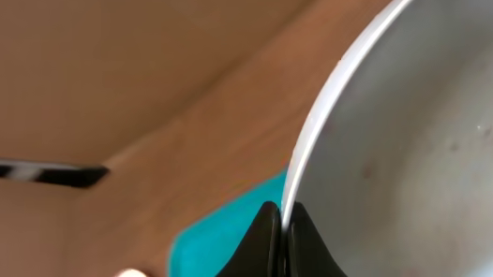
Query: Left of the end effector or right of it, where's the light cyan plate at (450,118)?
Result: Measured against the claw, the light cyan plate at (450,118) lies right.
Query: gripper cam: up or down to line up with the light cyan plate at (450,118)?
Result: For the fingers to point right at the light cyan plate at (450,118), the wrist-cam view says move up.
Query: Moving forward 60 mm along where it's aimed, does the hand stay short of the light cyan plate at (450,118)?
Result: no
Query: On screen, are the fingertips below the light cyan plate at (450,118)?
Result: Yes.
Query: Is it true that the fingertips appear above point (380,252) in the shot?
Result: Yes.
